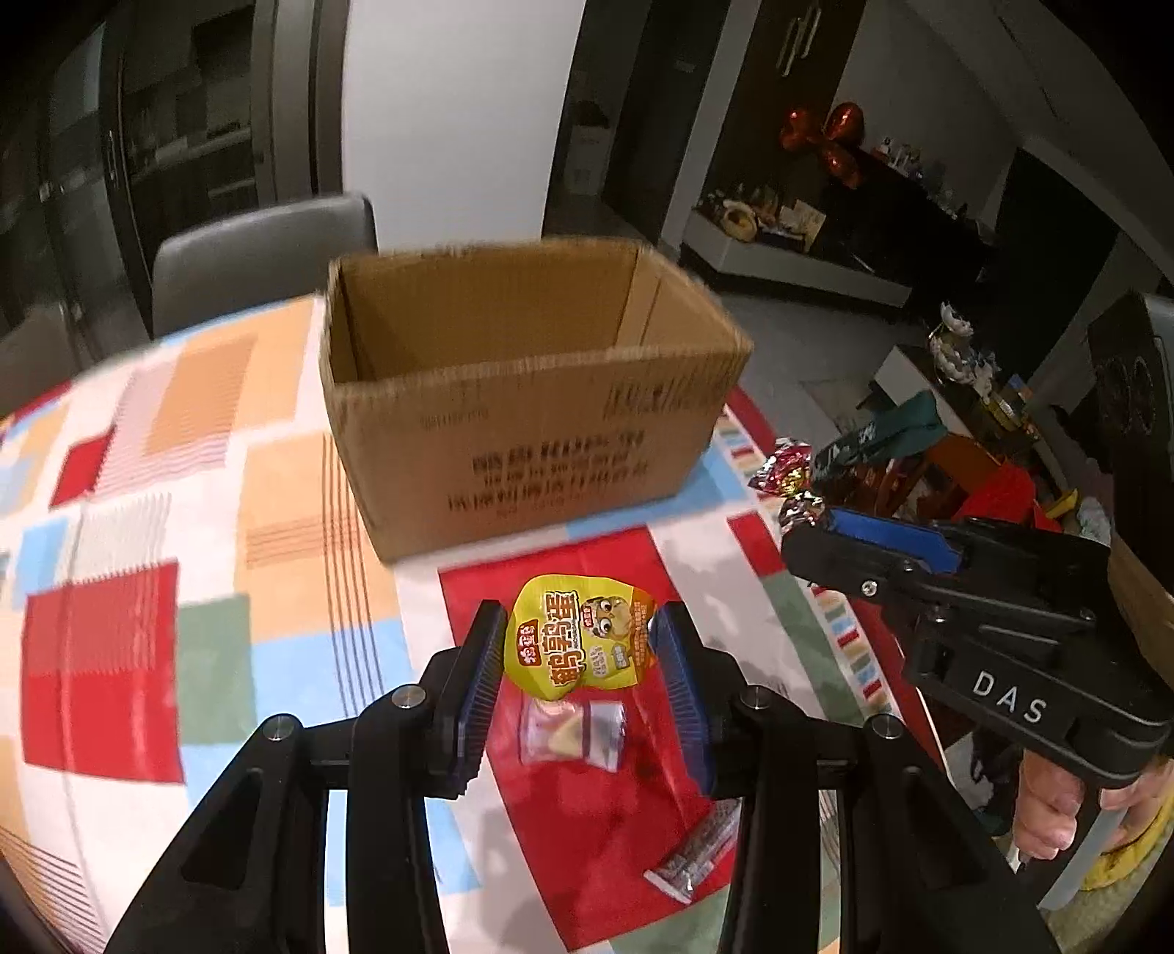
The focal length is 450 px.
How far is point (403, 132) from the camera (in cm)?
81.7
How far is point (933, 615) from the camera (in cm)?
8.1
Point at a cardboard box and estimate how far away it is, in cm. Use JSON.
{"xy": [503, 389], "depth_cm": 20.1}
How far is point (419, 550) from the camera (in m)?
0.285
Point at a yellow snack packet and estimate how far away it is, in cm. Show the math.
Location: (577, 630)
Opposite edges: (576, 685), (582, 576)
Size in pixels = sqrt((582 - 576)^2 + (685 - 576)^2) = 109 px
Actual size: about 3.0 cm
Depth = focal length * actual size / size in pixels = 450 * 3.0 / 109 = 12.4 cm
